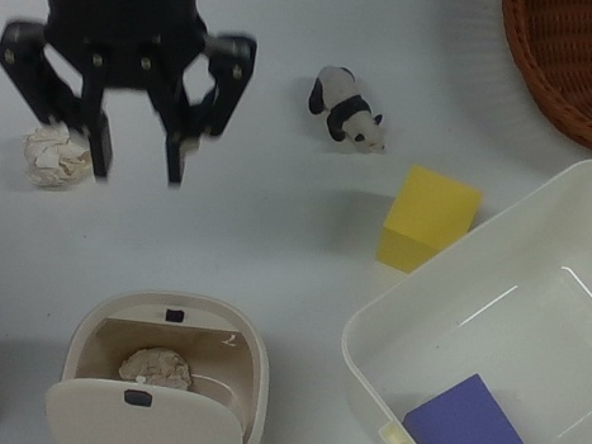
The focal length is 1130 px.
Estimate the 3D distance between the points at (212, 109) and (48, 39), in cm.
9.4
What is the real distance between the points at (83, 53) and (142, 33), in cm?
5.5
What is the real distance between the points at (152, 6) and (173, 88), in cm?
8.3
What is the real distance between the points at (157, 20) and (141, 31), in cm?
0.9
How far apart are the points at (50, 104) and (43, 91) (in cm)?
1.0
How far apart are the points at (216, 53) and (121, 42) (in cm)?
6.1
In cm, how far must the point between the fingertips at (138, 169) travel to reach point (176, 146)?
4.1
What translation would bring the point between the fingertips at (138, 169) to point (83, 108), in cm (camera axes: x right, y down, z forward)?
-2.4, -3.1, -5.1
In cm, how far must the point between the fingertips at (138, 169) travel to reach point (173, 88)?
7.2
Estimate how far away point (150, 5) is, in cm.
54.5
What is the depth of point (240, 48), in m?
0.60
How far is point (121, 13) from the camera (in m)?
0.54
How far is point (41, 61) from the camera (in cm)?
61.1
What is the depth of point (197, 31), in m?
0.60
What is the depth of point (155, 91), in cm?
60.5
